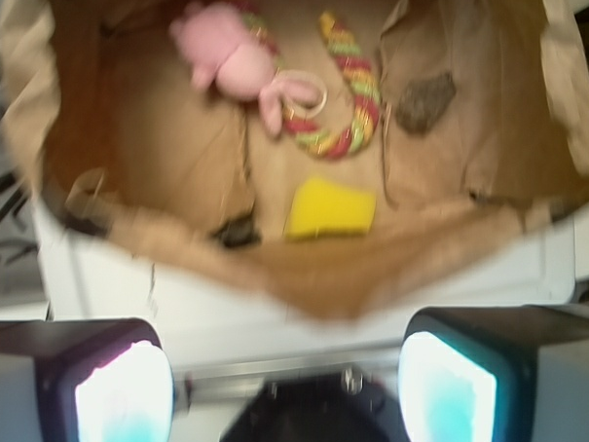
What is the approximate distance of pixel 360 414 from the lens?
232 mm

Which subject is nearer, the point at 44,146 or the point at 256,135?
the point at 44,146

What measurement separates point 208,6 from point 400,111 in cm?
15.1

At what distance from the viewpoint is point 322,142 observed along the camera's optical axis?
229 millimetres

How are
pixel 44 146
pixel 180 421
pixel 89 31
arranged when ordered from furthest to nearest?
pixel 180 421, pixel 89 31, pixel 44 146

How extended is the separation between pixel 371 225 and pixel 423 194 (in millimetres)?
48

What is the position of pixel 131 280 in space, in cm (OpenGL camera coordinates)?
(-12.9, -4.8, -24.5)

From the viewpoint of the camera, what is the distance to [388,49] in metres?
0.228

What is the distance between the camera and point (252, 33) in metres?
0.207

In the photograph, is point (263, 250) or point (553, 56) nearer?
point (553, 56)

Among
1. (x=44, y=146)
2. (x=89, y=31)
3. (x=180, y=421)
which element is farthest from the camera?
(x=180, y=421)

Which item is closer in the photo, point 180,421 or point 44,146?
point 44,146

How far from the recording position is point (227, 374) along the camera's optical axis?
0.828 feet

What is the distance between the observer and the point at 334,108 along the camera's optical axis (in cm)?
24.3

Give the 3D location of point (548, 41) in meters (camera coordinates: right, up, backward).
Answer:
(0.110, 0.077, -0.131)

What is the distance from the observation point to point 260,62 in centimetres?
19.9

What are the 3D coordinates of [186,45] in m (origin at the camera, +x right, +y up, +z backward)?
(-0.065, 0.107, -0.188)

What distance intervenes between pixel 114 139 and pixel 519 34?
27.6 cm

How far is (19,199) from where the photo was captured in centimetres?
32.1

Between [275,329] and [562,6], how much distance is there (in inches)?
9.98

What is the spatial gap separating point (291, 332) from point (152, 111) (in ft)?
0.656

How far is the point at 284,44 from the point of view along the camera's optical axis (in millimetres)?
234

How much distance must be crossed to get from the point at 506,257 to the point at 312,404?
0.191m
